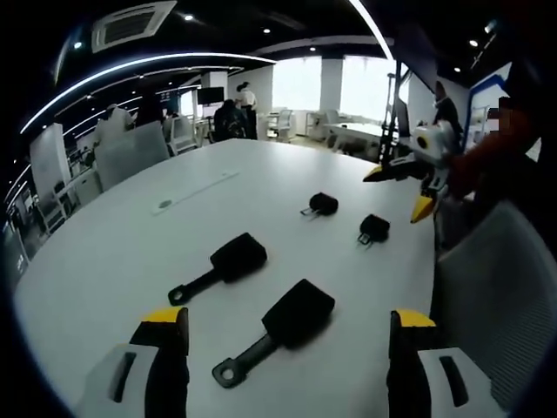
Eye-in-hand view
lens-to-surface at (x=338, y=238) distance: 316 mm
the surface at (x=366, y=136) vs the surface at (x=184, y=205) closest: the surface at (x=184, y=205)
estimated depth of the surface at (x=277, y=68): 3904 mm
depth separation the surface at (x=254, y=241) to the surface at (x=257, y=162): 373 mm
